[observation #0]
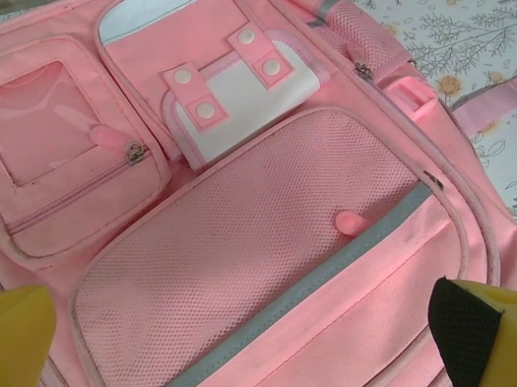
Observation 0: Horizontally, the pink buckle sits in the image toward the right.
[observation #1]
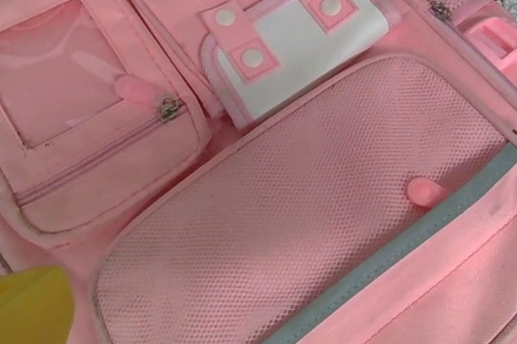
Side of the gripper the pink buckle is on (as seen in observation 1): right
